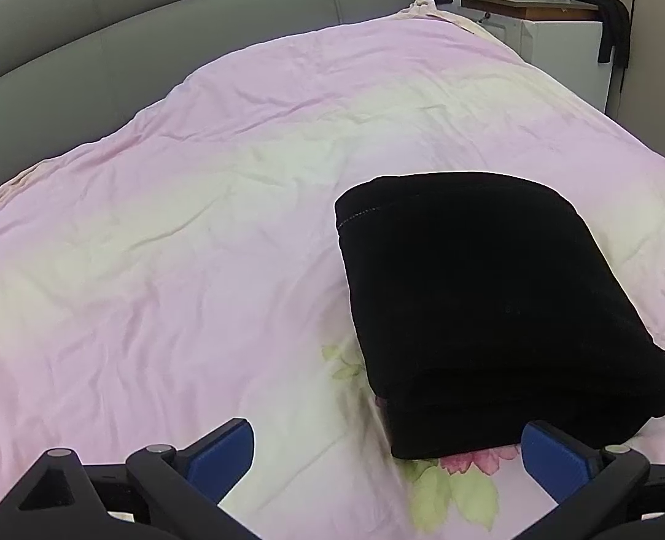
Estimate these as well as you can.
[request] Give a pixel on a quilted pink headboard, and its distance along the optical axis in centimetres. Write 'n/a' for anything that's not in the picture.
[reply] n/a
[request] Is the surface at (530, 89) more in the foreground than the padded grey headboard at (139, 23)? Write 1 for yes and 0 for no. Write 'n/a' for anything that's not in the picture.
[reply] 1
